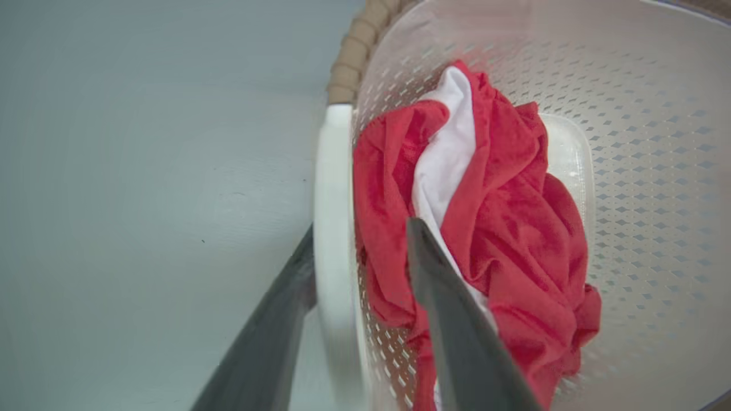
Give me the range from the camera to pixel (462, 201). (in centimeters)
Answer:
17.8
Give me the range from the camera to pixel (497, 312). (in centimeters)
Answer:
18.0
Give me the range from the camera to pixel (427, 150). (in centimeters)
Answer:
18.4
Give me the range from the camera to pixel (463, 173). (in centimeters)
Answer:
18.3
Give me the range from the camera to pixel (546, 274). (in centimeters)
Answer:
17.0
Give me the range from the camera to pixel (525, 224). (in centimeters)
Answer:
17.6
